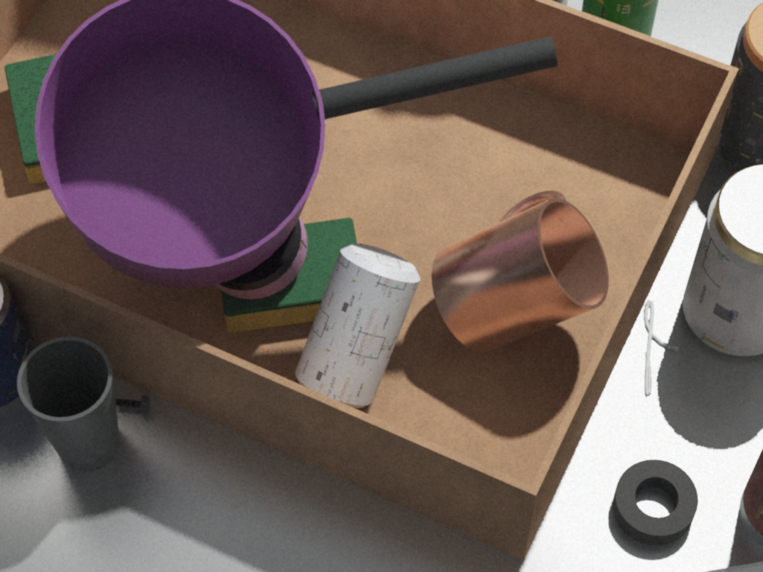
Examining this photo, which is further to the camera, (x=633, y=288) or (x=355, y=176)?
(x=355, y=176)

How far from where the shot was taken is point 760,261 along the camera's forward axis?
1197 millimetres

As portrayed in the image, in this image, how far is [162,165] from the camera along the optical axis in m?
1.270

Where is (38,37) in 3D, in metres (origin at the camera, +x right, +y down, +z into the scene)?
(-0.302, -0.219, 1.477)

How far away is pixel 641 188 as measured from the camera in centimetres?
139.3

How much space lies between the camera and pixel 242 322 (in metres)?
1.312

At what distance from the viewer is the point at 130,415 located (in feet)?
4.243

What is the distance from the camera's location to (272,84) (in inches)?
50.67

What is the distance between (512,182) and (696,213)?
6.05 inches

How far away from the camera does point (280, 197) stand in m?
1.275

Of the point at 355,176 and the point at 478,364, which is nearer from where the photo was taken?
the point at 478,364

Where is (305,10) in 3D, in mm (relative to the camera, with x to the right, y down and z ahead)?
(-68, -245, 1491)

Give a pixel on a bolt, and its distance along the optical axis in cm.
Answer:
(135,404), 128.7 cm

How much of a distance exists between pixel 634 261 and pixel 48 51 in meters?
0.542

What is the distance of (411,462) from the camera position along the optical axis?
1.179 meters

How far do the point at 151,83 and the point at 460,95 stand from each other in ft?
0.964

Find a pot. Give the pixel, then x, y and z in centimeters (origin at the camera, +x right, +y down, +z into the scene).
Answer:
(206, 132), at (-13.3, -11.7, 127.7)

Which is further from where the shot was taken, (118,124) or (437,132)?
(437,132)

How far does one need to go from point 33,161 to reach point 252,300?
0.745 feet
